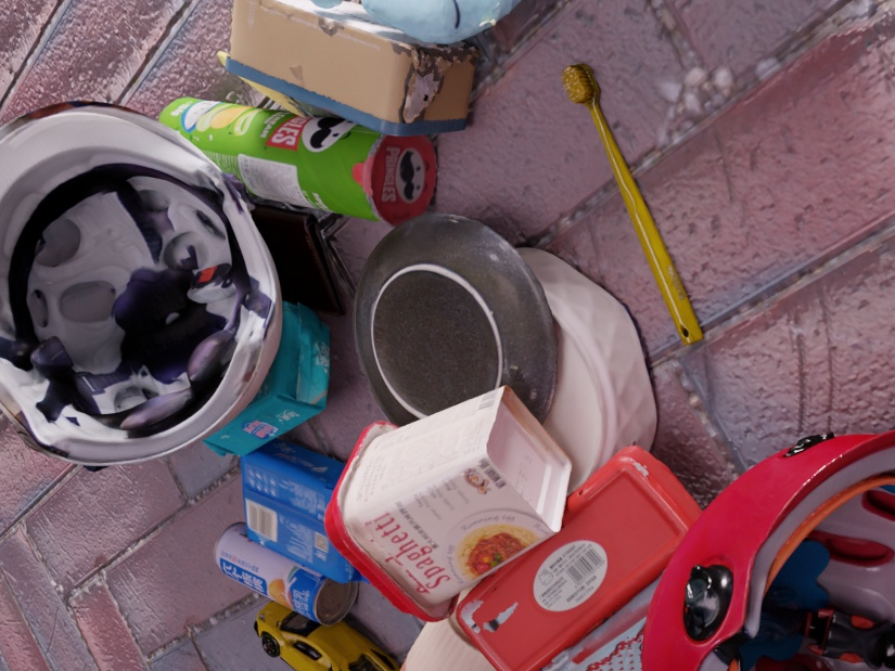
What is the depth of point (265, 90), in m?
0.727
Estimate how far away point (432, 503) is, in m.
0.581
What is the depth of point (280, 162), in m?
0.709
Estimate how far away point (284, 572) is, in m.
0.866
